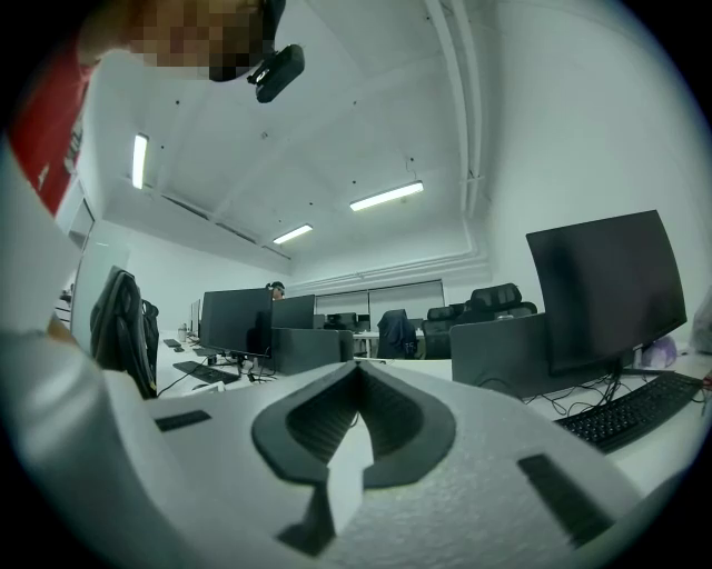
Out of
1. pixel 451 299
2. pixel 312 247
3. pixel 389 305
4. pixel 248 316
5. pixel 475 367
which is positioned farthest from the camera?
pixel 312 247

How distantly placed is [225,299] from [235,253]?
3936 millimetres

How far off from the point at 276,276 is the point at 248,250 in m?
1.136

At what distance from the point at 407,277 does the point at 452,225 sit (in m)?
1.430

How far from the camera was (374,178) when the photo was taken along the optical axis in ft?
8.614

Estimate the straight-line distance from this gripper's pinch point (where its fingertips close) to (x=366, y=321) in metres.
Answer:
3.899

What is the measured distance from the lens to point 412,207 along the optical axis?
3268 millimetres

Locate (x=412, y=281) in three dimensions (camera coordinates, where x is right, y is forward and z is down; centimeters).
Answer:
(118.6, 352.9, 0.6)

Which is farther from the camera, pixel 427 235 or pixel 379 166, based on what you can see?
pixel 427 235

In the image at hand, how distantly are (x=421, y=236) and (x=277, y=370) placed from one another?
3.469 m

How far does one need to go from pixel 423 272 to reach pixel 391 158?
216.3 centimetres

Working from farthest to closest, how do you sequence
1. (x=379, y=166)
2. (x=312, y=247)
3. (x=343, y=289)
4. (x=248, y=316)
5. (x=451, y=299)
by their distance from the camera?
(x=312, y=247), (x=343, y=289), (x=451, y=299), (x=379, y=166), (x=248, y=316)

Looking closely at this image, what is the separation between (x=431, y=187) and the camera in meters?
2.699

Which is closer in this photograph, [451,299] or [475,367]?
[475,367]

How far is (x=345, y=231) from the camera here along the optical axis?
168.57 inches

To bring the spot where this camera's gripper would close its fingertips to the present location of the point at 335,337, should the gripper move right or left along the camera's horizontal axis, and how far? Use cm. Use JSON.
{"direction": "left", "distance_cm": 8.1}

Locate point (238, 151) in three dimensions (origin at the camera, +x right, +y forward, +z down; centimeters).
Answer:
(-180.2, 185.1, -197.6)

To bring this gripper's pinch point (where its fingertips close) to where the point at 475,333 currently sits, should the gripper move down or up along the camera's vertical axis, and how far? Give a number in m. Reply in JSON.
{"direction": "down", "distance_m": 0.105}

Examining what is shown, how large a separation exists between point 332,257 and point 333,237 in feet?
1.857

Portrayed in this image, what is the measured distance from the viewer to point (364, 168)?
242.3 centimetres

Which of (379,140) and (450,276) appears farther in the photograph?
(450,276)

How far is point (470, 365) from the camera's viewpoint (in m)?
0.427

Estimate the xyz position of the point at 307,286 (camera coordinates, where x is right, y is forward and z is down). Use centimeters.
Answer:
(-134.7, 444.6, 12.8)

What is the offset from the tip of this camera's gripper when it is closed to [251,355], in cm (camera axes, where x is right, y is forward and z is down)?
(-53.1, 63.0, 32.4)

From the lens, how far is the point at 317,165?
233.6 centimetres

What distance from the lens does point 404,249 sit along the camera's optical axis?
139.74 inches

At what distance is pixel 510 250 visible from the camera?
178.0cm
